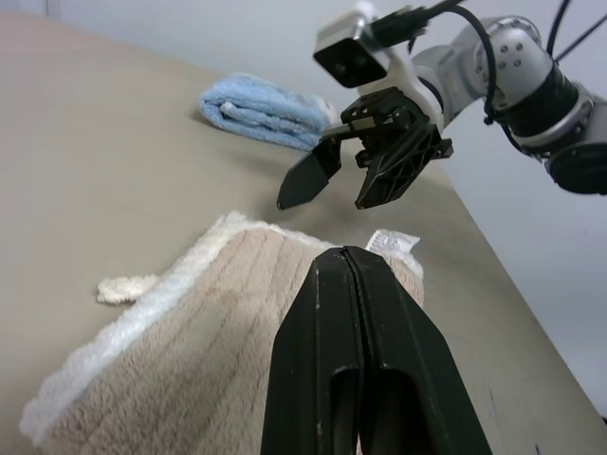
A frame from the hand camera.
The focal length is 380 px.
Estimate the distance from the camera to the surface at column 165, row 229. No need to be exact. approximately 22 cm
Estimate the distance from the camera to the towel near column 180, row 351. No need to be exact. approximately 14 cm
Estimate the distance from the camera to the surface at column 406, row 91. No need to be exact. approximately 26 cm
